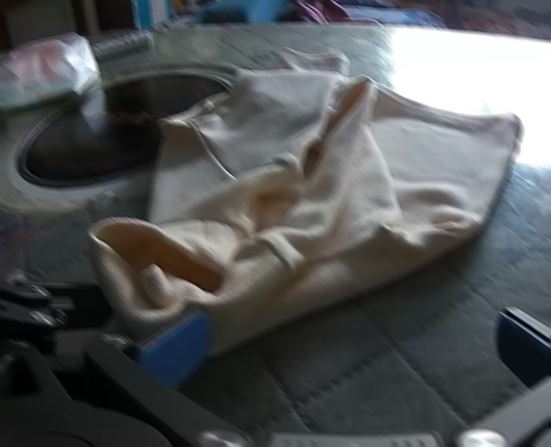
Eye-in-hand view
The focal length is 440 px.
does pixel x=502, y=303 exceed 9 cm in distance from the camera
yes
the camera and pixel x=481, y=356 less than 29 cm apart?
yes
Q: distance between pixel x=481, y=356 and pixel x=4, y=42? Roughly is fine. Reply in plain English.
The distance from pixel x=481, y=356 to pixel x=4, y=42 is 315 cm.
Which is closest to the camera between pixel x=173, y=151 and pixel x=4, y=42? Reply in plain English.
Weighing pixel x=173, y=151 against pixel x=4, y=42 for camera distance, the nearer is pixel x=173, y=151.
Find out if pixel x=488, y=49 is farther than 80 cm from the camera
no
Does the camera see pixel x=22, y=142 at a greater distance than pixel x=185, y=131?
yes
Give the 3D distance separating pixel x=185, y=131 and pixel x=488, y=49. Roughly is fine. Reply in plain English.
distance from pixel x=185, y=131 to pixel x=488, y=49 is roughly 43 cm
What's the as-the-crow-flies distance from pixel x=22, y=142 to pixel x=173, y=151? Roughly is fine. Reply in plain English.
A straight line from pixel x=22, y=142 to pixel x=173, y=151 would be 24 cm long.
